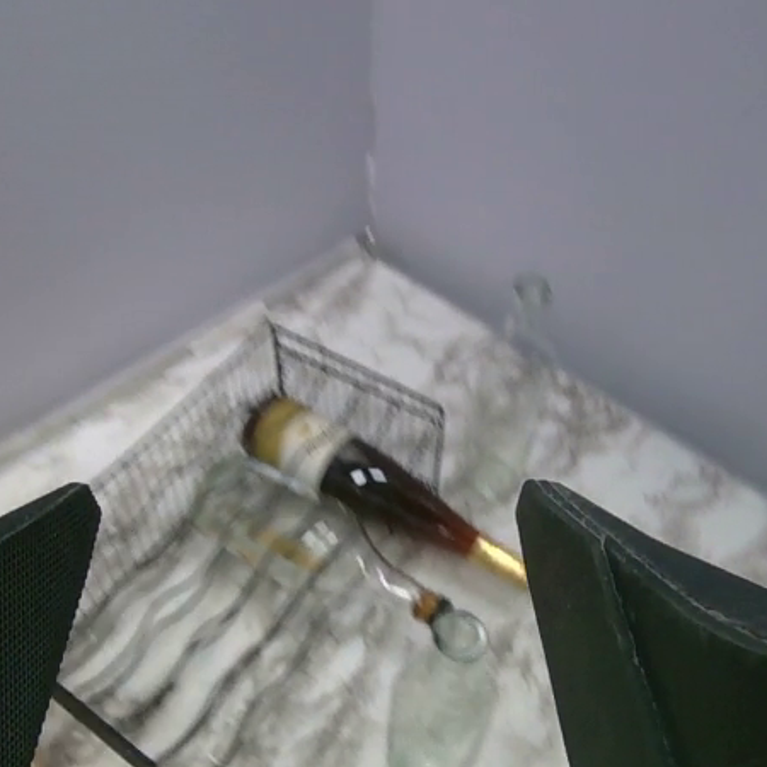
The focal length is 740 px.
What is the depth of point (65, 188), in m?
0.72
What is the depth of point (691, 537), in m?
0.73
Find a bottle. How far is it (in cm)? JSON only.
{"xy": [292, 438], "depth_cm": 72.2}
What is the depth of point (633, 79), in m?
0.69
